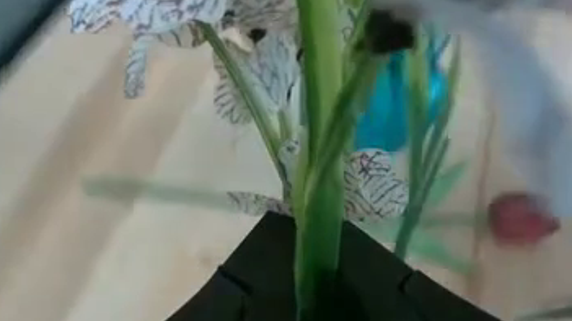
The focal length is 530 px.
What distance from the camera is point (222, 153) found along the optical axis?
1.292 ft

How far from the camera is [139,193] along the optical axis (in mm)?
367

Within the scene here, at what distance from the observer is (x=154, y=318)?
0.326 m

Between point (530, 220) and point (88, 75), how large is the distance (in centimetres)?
35.2

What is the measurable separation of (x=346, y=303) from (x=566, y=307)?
1.190 feet

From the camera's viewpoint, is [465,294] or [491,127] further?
[491,127]

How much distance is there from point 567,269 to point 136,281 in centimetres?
30.4

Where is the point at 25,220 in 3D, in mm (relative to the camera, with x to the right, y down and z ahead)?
(-173, 40, 343)

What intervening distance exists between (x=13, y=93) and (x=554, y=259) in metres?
0.421

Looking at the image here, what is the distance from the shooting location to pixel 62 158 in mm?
370

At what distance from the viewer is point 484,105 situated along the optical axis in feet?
1.509

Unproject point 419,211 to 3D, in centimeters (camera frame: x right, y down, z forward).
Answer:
(9.8, 3.7, 39.4)

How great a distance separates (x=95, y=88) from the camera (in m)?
0.406

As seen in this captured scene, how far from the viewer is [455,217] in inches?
15.62

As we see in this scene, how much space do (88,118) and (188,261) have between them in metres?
0.136

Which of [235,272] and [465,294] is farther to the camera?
[465,294]

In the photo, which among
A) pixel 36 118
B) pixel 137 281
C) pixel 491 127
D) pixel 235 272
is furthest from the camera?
pixel 491 127

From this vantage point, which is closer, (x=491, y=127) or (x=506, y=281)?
(x=506, y=281)

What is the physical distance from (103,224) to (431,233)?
22.9 centimetres

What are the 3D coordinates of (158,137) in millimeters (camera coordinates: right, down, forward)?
(-96, -17, 392)

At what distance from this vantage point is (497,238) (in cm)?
39.2

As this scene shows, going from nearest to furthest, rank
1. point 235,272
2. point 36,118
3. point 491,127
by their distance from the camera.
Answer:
point 235,272 → point 36,118 → point 491,127

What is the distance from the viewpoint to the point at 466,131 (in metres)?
0.441
